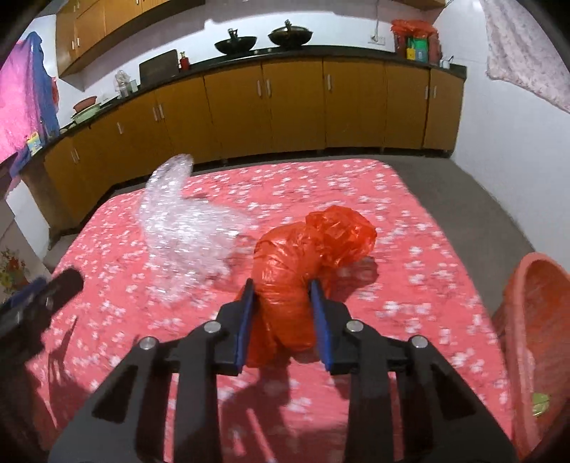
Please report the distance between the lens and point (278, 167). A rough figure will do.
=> The depth is 13in.
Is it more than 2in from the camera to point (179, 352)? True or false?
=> true
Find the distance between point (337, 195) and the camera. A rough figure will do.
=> Close to 10in.
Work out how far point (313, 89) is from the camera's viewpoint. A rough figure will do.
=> Point (313, 89) sits about 46in away.
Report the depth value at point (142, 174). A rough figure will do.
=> Estimated at 60in.
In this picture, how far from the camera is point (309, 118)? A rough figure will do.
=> Approximately 52in.
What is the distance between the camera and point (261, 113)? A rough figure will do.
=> That's 51in.
